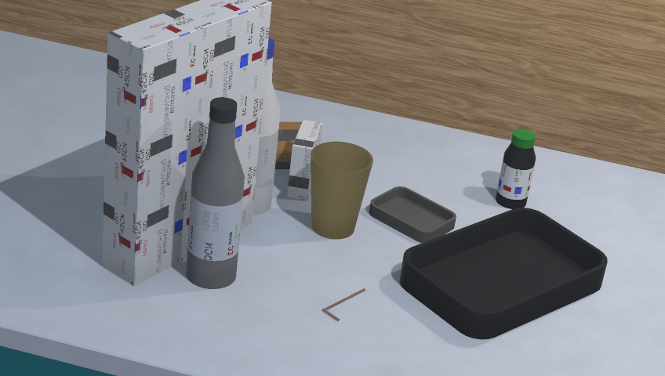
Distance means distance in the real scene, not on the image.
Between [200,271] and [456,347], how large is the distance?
309 mm

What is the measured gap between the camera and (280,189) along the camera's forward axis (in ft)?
6.054

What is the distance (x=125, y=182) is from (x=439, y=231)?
0.431 meters

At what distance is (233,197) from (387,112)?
790 millimetres

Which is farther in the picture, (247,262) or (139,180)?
(247,262)

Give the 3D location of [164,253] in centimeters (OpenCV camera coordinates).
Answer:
(-19.9, 7.7, 164.3)

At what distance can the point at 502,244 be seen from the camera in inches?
70.11

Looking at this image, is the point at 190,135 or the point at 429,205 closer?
the point at 190,135

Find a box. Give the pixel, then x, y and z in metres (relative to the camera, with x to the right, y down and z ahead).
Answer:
(303,159), at (-0.038, -0.037, 1.795)

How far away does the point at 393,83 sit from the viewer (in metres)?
2.300

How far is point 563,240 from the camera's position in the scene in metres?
1.768

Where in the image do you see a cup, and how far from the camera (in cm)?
(338, 187), 170.5 cm

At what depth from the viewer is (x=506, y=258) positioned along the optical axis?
1.752 m

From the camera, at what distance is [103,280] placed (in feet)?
5.333

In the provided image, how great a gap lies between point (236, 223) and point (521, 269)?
14.79 inches

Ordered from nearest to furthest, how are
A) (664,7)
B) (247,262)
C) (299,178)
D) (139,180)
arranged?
1. (139,180)
2. (247,262)
3. (299,178)
4. (664,7)

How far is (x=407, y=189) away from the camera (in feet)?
6.057

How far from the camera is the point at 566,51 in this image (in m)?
2.195

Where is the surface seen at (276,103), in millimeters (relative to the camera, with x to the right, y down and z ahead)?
(-70, -106, 1725)
